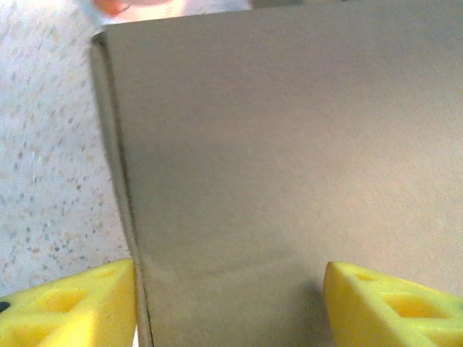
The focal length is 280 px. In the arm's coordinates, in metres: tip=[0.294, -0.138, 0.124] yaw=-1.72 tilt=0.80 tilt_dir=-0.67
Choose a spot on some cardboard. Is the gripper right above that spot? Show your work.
Cardboard: pixel (283, 141)
Where the gripper would land: (230, 274)
Offset right in the picture ~ 0.024 m
Offset up in the picture ~ 0.051 m
Picture right, in the arm's axes = (cos(yaw), sin(yaw)) = (cos(-1.72), sin(-1.72)) = (-0.149, -0.989)
Picture up, in the arm's axes = (-sin(yaw), cos(yaw)) = (0.989, -0.149)
Move = offset right * picture right + offset up * picture up = 0.024 * (-0.149, -0.989) + 0.051 * (0.989, -0.149) = (0.047, -0.031) m
Target = tip + move = (0.294, -0.138) + (0.047, -0.031) = (0.341, -0.169) m
Length of the move = sqrt(0.047**2 + (-0.031)**2) = 0.056 m
Lined up (within 0.02 m)? 0.056 >= 0.02, so no
